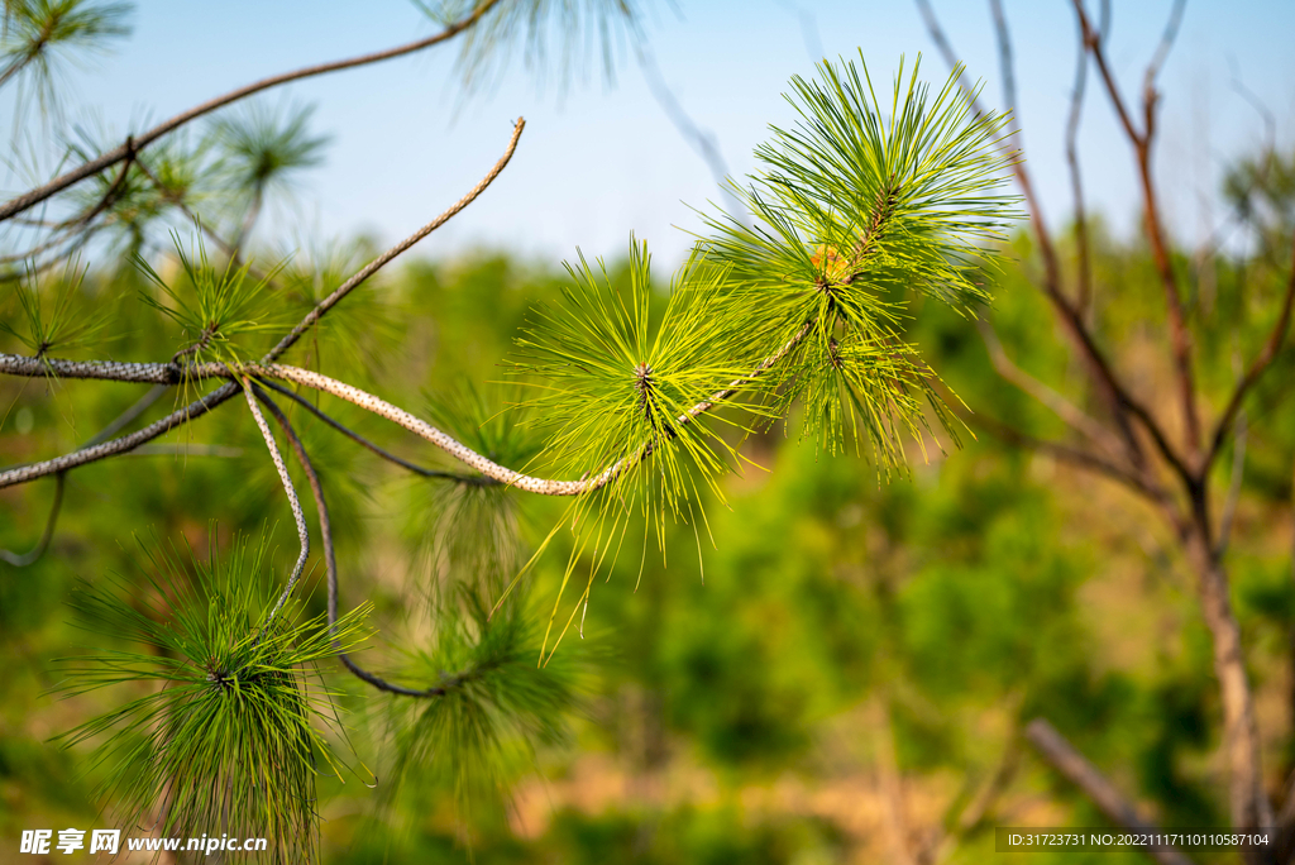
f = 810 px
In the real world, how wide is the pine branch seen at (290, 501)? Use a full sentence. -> The breadth of the pine branch seen at (290, 501) is about 0.7cm.
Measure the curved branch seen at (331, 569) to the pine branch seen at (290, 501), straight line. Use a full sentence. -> The direct distance between the curved branch seen at (331, 569) and the pine branch seen at (290, 501) works out to 5.8cm.
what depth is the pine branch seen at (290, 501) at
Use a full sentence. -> From where the picture was taken, the pine branch seen at (290, 501) is about 50.6cm away.
